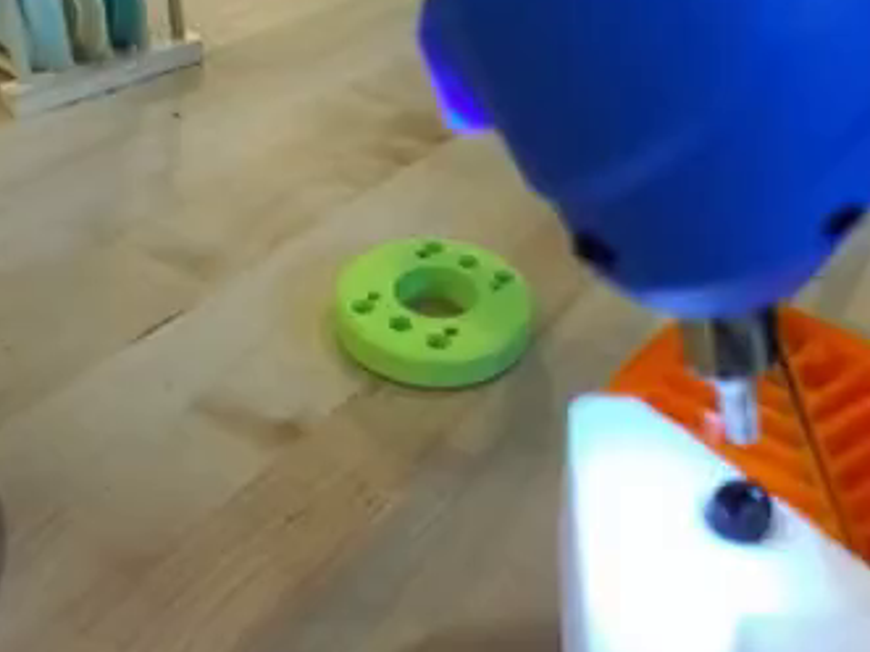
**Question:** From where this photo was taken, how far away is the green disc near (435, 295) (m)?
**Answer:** Approximately 0.449 m.

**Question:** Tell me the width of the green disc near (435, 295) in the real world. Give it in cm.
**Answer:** Approximately 8.5 cm.

